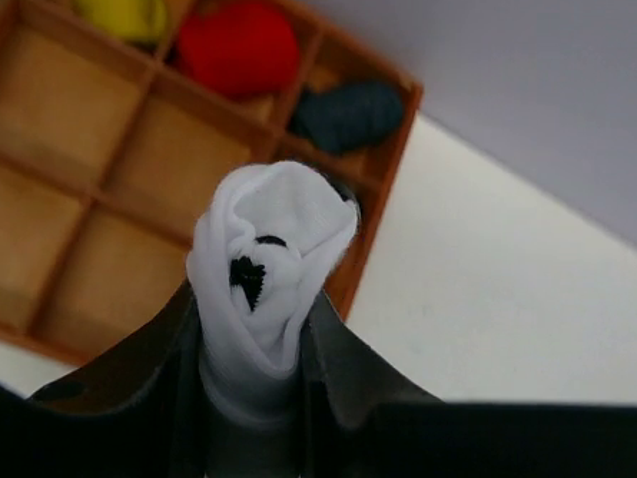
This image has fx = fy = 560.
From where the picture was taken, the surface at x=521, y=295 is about 49.6 cm away.
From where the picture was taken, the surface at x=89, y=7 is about 31.4 cm away.
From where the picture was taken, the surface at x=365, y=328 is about 42.1 cm away.
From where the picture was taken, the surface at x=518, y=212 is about 50.3 cm away.
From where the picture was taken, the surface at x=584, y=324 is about 52.9 cm away.
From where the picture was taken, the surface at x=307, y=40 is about 37.6 cm away.
